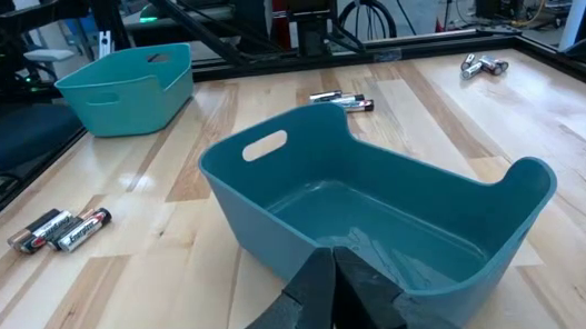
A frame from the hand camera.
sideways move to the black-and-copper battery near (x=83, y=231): 20.0 centimeters left.
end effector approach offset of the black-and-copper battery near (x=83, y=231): 19.8 centimeters.
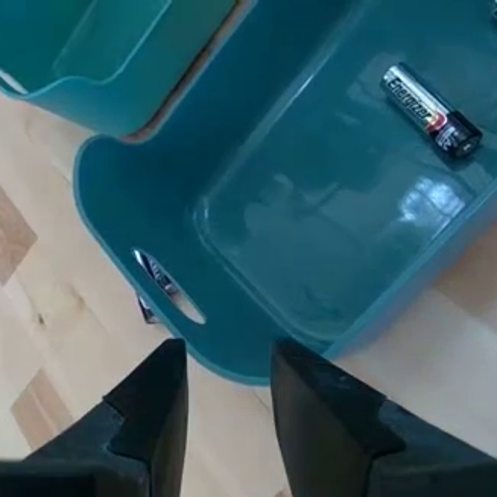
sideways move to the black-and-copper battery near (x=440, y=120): 9.7 centimeters right.
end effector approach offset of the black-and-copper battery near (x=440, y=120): 11.6 centimeters.
